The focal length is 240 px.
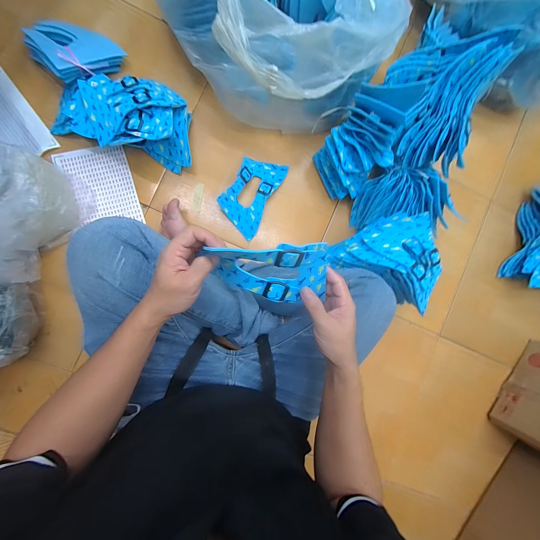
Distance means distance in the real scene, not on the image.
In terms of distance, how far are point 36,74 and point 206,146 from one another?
0.366 m

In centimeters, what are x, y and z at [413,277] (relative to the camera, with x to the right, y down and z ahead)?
(27.0, 1.4, 44.3)

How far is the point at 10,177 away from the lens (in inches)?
16.76

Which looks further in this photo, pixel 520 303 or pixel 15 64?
pixel 520 303

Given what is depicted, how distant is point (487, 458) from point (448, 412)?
0.168m

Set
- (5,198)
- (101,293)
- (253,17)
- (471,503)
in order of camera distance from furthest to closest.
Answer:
(471,503) > (5,198) > (253,17) > (101,293)

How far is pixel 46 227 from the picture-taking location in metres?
0.472

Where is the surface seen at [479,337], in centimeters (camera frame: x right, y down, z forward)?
(62.0, 19.8, 69.5)

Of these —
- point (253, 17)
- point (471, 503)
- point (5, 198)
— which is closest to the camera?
point (253, 17)

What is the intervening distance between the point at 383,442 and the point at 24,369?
0.870 m

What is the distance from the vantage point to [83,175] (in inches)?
20.34

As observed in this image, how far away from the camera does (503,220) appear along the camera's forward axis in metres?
0.654

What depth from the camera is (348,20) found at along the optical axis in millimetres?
401

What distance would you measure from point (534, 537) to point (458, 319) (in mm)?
480

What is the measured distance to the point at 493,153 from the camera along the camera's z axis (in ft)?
2.173

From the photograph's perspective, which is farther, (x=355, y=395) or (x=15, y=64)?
(x=15, y=64)

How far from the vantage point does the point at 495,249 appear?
25.68 inches

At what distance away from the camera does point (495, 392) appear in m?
0.646

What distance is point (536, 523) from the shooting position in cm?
52.5

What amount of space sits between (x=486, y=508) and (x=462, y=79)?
0.990 m

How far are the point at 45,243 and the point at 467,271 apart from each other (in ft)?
3.458

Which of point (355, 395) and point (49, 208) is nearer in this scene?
point (355, 395)

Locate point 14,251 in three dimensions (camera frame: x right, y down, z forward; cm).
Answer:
(-46.0, -3.4, 42.3)
